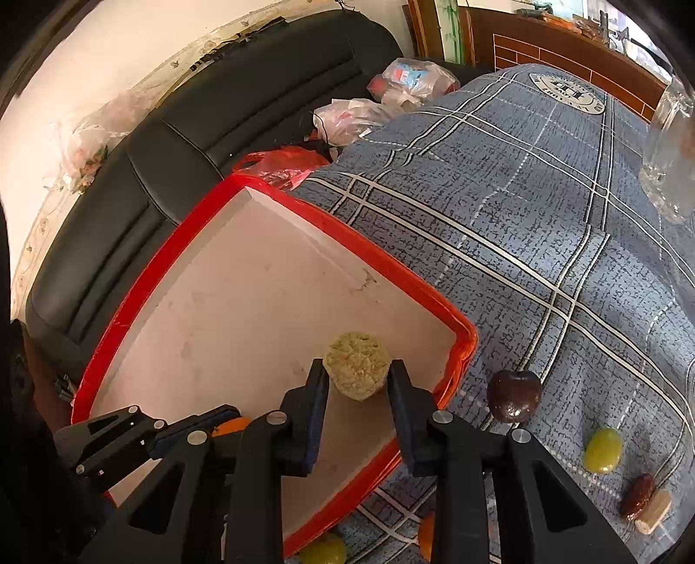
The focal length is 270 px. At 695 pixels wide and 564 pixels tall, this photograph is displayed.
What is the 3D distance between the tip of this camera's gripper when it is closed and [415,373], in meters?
0.030

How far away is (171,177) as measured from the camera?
56.9 centimetres

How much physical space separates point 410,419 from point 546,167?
0.754ft

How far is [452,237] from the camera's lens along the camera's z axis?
0.152 m

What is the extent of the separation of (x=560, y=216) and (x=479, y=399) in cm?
12.3

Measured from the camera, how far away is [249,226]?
185 mm

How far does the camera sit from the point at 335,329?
0.489 ft

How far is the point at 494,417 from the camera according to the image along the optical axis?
4.54 inches

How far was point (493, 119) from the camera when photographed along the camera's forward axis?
0.197 metres

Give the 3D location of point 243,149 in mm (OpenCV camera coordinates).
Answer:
(-325, -436, 646)

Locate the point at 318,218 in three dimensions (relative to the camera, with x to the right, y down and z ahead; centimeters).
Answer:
(-2.1, -4.6, 14.9)

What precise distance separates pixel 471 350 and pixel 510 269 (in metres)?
0.069

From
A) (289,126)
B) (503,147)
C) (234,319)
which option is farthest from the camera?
(289,126)

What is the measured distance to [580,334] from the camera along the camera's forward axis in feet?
0.378

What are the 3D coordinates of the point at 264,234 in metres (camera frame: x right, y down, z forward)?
(-0.064, -0.046, 0.180)

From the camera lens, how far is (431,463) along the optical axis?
65 millimetres

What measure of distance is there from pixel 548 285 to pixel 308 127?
2.698 ft

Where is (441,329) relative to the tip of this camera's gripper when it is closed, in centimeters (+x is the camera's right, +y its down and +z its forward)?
(4.5, -2.0, 0.6)

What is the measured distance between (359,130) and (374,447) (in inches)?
25.93

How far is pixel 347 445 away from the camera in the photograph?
4.86 inches

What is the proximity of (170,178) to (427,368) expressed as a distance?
2.632 ft

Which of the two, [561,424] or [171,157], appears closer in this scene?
[561,424]

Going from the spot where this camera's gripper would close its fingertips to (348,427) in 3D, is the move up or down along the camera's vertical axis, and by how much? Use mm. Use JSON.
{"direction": "down", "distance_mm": 30}

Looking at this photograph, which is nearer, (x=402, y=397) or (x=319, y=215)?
(x=402, y=397)

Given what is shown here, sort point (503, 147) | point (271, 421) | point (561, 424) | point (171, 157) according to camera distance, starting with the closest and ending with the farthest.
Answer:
1. point (271, 421)
2. point (561, 424)
3. point (503, 147)
4. point (171, 157)

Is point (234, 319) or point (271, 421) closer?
point (271, 421)

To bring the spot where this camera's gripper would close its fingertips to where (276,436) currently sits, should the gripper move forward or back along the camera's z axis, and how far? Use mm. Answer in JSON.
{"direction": "back", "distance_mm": 59}
